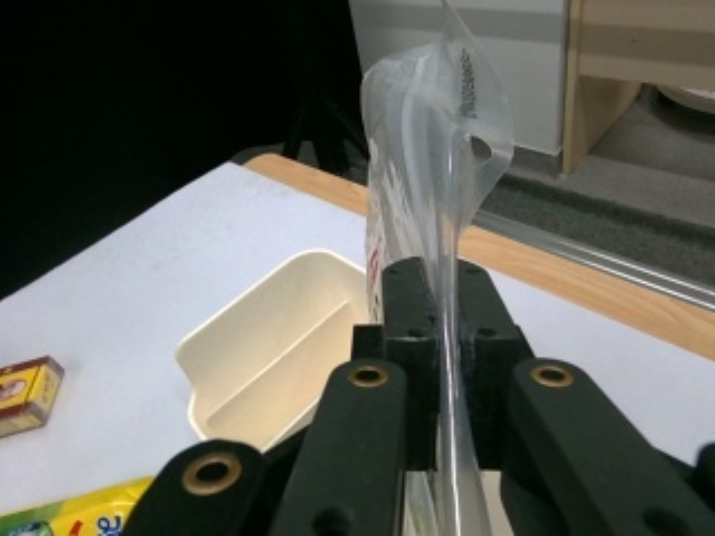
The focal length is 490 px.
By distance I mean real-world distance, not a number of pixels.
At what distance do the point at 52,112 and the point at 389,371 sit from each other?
1520 mm

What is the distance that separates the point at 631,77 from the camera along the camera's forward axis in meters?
1.182

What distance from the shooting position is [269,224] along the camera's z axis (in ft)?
1.825

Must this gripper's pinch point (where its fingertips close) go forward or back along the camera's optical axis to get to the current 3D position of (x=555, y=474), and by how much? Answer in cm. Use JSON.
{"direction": "back", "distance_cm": 5.7}

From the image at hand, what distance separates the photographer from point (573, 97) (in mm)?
1306

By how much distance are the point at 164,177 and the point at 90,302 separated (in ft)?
3.850

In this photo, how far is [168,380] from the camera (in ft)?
1.377

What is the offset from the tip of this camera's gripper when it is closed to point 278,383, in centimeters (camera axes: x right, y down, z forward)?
(-6.9, 7.1, 22.1)

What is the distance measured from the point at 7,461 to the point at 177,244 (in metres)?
0.257

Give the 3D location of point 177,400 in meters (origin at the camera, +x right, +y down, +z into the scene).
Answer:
(-0.145, 0.108, 0.401)

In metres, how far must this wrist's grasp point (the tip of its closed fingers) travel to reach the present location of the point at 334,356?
0.258

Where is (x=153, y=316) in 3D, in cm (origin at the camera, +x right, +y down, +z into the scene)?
(-19.9, 4.7, 48.7)

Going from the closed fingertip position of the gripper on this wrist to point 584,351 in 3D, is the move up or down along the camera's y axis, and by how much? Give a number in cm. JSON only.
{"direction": "down", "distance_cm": 5.5}

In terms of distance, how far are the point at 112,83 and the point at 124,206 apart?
1.213 feet

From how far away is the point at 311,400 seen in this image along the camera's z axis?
1.198 ft

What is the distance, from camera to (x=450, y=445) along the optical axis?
0.252ft

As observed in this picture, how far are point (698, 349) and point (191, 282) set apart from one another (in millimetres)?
458

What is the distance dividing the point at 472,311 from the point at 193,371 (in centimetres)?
28.1

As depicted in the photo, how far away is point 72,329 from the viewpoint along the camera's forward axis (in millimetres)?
500

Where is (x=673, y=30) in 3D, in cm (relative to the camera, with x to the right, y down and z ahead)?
(72.3, -54.4, 105.7)

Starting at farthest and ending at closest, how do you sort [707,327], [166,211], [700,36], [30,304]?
[700,36]
[166,211]
[30,304]
[707,327]

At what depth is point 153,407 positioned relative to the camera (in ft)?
1.320

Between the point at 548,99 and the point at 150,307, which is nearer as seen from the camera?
the point at 150,307

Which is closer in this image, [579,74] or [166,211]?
[166,211]

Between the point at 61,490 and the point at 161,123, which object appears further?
the point at 161,123

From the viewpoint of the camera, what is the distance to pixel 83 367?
17.98 inches

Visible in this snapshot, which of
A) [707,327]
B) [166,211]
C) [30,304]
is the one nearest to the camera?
[707,327]
